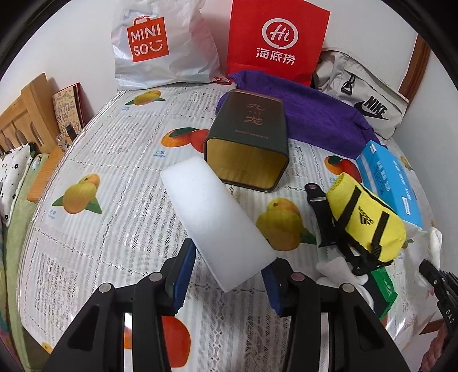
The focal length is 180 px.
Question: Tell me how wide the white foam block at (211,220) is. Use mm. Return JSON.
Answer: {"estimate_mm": 31}

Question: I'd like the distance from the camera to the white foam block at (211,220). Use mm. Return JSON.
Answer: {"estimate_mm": 86}

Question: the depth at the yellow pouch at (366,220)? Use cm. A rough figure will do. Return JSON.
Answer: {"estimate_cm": 14}

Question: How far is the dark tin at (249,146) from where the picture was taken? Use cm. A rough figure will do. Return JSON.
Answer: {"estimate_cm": 15}

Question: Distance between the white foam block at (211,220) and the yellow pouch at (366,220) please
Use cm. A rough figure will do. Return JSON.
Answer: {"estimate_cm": 16}

